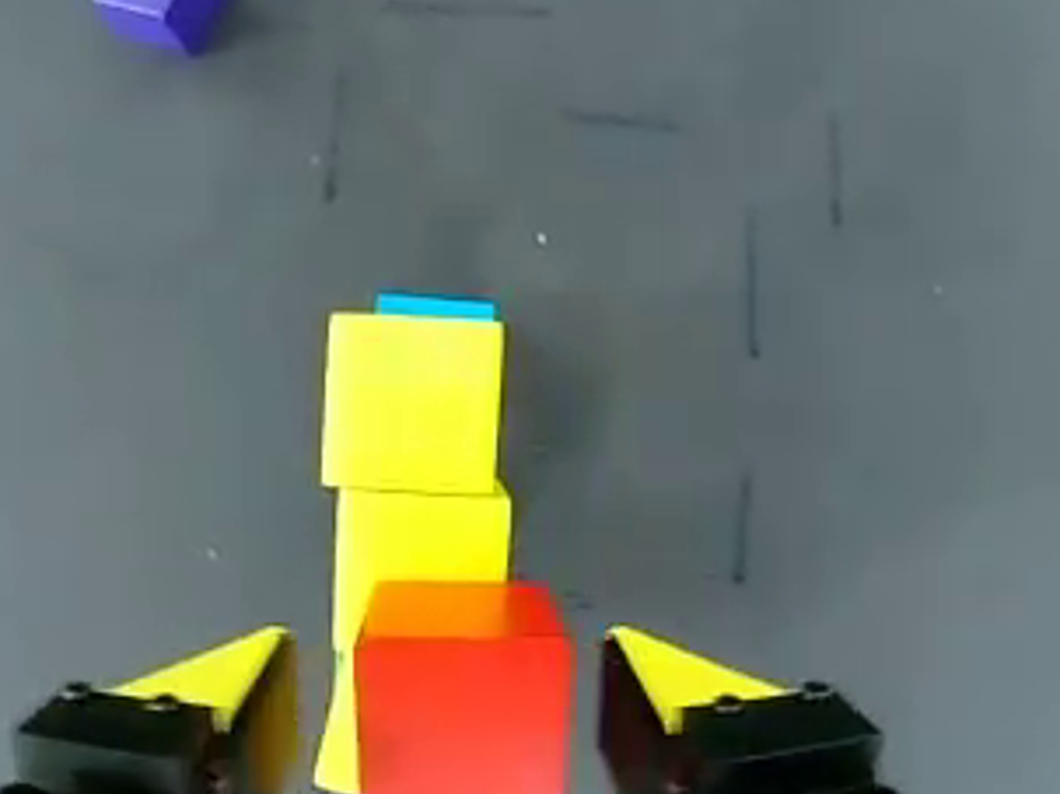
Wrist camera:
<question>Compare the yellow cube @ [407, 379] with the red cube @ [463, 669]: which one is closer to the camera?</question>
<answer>The red cube sits closer.</answer>
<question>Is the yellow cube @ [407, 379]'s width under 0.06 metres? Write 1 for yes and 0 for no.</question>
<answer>1</answer>
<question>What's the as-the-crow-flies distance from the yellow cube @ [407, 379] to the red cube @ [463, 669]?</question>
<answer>About 5.2 centimetres apart.</answer>
